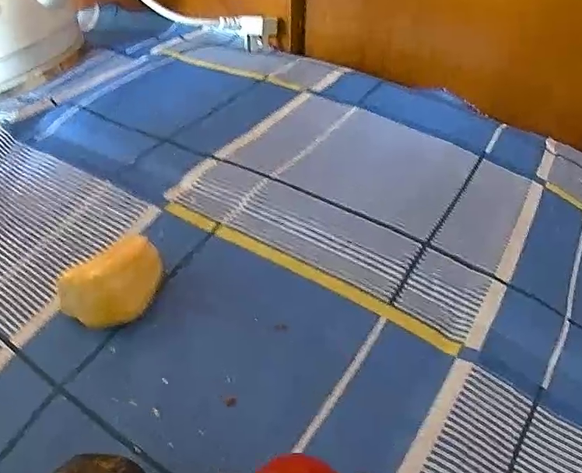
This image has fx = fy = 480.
How much distance lies between the spot at pixel x=19, y=358 and the spot at pixel x=63, y=454, point to point? Use centimeters.
~5.5 cm

Which is nearer to us in this shot, the spot at pixel x=89, y=318 or the spot at pixel x=172, y=82?
the spot at pixel x=89, y=318

In this photo, does the spot at pixel x=63, y=454 lie less than 8 cm from the point the shot was taken from?
no

How do the spot at pixel x=19, y=358 and the spot at pixel x=299, y=250 compare, which is closer to the camera?
the spot at pixel x=19, y=358

Taking depth into account, what's the distance between the spot at pixel x=418, y=233 and the spot at pixel x=299, y=250? Use centimeters.
~6.3 cm

Tell me how far into the scene the spot at pixel x=418, y=233 sits, measured from the camera. Use centimeters.
~24.2 cm

is the camera less than 41 cm away from the spot at pixel x=483, y=232
yes

